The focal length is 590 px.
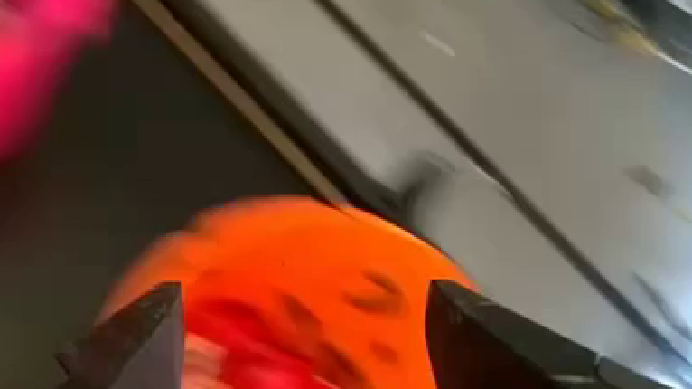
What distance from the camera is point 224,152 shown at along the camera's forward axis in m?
0.383

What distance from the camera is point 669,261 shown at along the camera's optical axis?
2.280 m

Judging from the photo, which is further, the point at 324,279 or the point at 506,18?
the point at 506,18

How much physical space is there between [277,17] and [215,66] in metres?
1.406

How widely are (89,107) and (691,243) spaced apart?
2.510 meters

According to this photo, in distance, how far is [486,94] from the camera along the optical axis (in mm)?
2140

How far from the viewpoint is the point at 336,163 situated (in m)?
0.409

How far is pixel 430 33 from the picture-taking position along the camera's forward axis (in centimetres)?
211.7

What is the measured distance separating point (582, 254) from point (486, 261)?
42.7 cm

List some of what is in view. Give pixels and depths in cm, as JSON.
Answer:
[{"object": "orange basket", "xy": [289, 342], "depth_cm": 29.3}]

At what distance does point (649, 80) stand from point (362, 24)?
152.7cm

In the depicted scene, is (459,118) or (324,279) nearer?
(324,279)

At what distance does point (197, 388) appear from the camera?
0.870 ft

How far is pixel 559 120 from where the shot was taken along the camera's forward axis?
230.9cm

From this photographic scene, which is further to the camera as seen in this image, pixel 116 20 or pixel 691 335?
pixel 691 335

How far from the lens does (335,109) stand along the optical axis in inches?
67.40

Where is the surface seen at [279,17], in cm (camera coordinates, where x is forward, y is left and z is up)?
(174.4, 20.3, 52.4)

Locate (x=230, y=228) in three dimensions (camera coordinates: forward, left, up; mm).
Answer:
(211, 43, -13)
